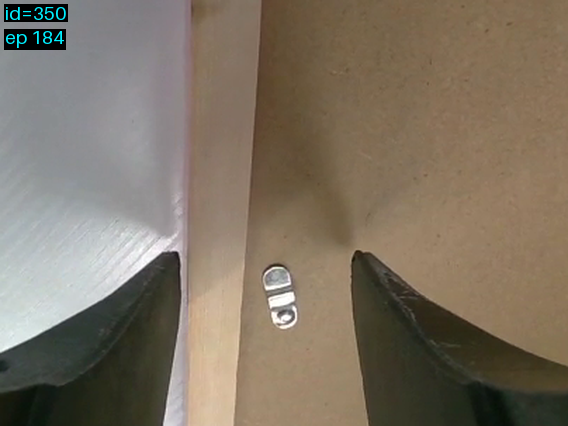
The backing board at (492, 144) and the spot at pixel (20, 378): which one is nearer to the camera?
spot at pixel (20, 378)

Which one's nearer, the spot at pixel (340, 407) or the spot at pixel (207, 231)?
spot at pixel (207, 231)

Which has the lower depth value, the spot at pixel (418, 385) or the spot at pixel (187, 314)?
spot at pixel (418, 385)

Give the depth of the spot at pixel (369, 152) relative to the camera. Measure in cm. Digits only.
15.0

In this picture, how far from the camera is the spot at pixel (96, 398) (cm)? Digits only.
7.7

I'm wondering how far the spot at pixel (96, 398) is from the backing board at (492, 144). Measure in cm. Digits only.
12.7

